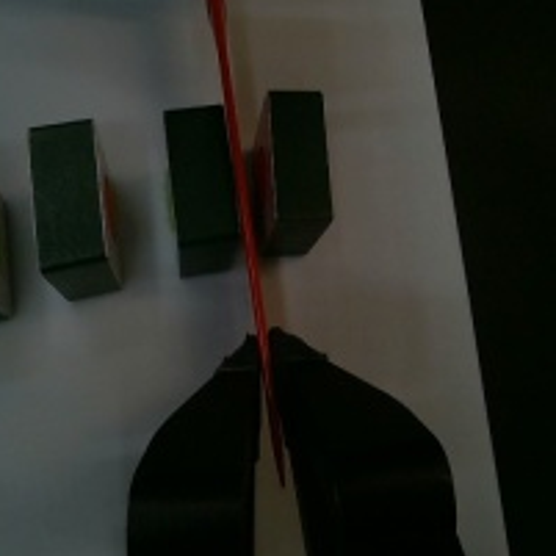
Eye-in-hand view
Q: What's the depth of the point at (42, 515) in this frame?
1. 63.7 cm 2. 13.3 cm 3. 29.1 cm 4. 6.1 cm
A: 2
Q: distance camera the point at (543, 128)
1. 45.4 cm 2. 29.5 cm 3. 19.2 cm
A: 3
Q: Depth check: is the point at (109, 526) in front of the point at (369, 419) from the camera's point of view?
1. No 2. Yes
A: 1
Q: If you measured from the camera, would the point at (540, 161) or the point at (53, 338) be closer?
1. the point at (53, 338) 2. the point at (540, 161)
A: 1
